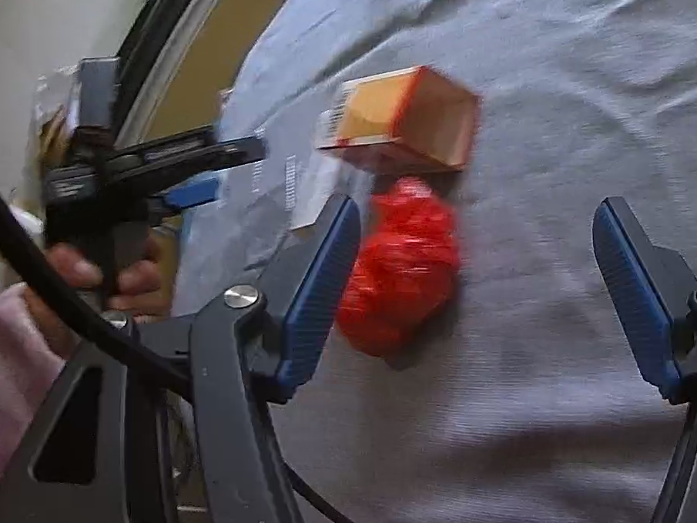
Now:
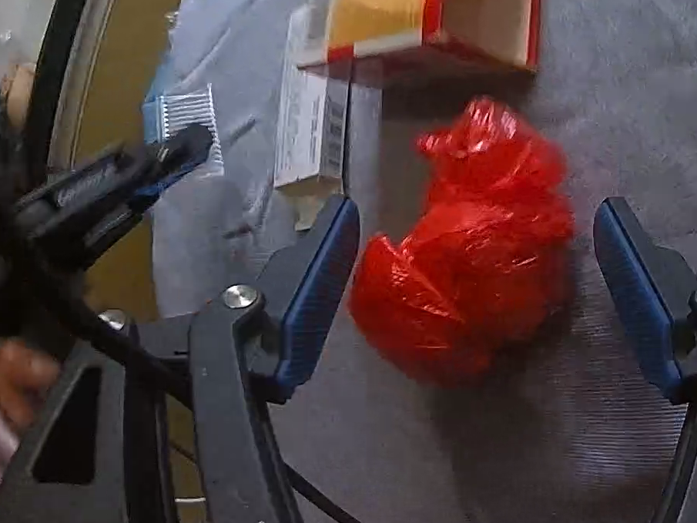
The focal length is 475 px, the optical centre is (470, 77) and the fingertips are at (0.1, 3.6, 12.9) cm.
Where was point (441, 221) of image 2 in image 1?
[379, 240]
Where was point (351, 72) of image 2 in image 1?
[358, 159]
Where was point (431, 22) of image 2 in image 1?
[394, 132]
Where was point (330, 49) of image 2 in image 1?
[337, 140]
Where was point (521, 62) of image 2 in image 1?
[454, 165]
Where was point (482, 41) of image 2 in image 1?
[432, 150]
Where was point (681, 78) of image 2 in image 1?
[541, 180]
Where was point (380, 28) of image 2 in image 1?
[370, 132]
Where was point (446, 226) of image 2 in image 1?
[381, 242]
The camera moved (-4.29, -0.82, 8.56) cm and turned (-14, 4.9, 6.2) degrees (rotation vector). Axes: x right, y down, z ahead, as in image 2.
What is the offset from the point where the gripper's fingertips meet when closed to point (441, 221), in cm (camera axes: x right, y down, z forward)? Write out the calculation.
Match in image 1: (379, 240)
Lens distortion: too large to triangulate
Depth by eye ≈ 11.1 cm
Right of the camera = (x - centre x) * depth / focal length = (441 - 470) * 11.1 / 475 = -0.7 cm
Down from the camera = (y - centre y) * depth / focal length = (221 - 77) * 11.1 / 475 = 3.4 cm
From the fingertips = (right, down, depth) - fingertips = (-0.7, 3.4, 11.1) - (0.1, 3.6, 12.9) = (-0.8, -0.2, -1.8) cm
Between the fingers? yes
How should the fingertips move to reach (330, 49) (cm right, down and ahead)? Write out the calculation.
Match in image 1: (337, 140)
Lens distortion: small
Without the rotation = (337, 140) rotated by (14, -4.9, -6.2) degrees = (294, 40)
Shift in x = 294 - 330 = -36 px
Pixels from centre = 294 - 470 = -176 px
Depth = (focal length * move right - pixels from centre * move ahead) / shift = (475 * (-4.29) - (-176) * 8.56) / (-36) = (-2037.75 - (-1506.56)) / (-36) = -531.19 / (-36) = 14.8 cm
Right of the camera ≈ -4.5 cm
Down from the camera ≈ -0.9 cm
From the fingertips = (right, down, depth) - fingertips = (-4.5, -0.9, 14.8) - (0.1, 3.6, 12.9) = (-4.6, -4.5, 1.9) cm
Between the fingers? no
